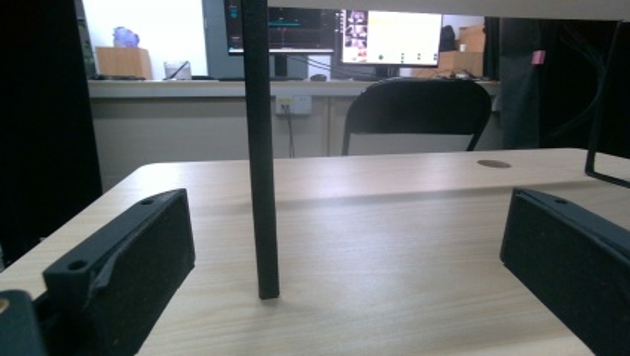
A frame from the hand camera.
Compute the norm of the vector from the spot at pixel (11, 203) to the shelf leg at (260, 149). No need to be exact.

About 125cm

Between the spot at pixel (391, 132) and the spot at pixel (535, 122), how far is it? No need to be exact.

About 79cm

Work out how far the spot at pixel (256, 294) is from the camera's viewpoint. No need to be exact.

About 21cm

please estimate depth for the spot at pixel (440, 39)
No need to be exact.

About 181cm

